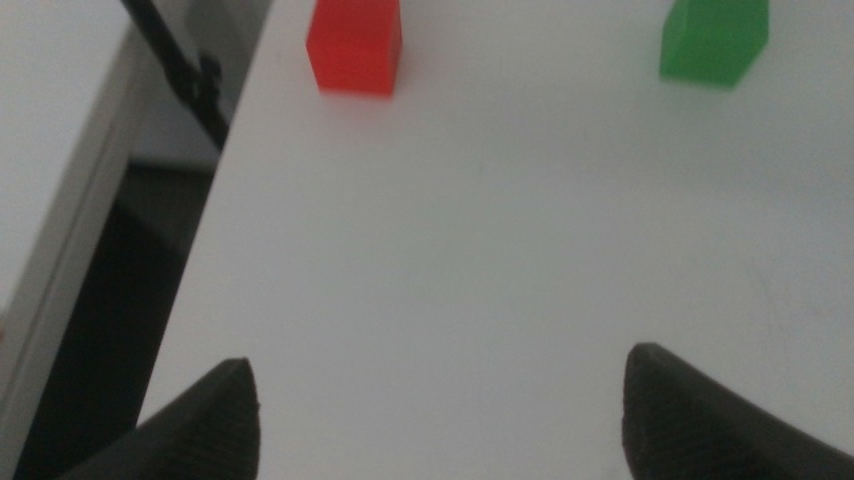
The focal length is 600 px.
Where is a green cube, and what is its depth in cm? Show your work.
Pixel: (714, 39)
Opposite edges: (662, 44), (766, 44)
Span in pixels = 766 - 662 = 104 px
Physical span ≈ 6.6 cm
Depth = focal length · physical span / span in pixels = 600 · 6.6 / 104 = 38.1 cm
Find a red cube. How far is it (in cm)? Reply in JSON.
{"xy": [356, 47], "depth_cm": 37.2}
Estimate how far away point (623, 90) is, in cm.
42.0
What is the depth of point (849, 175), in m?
0.390
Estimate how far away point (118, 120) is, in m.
0.436
